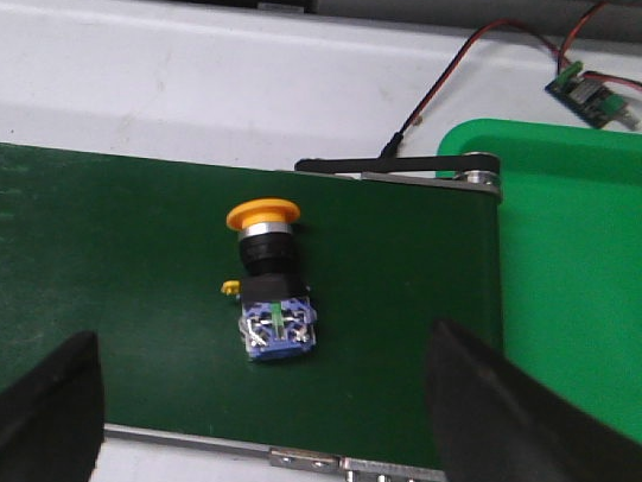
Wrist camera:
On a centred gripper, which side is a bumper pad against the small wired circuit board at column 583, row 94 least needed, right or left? left
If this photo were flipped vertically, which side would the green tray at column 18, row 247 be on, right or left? left
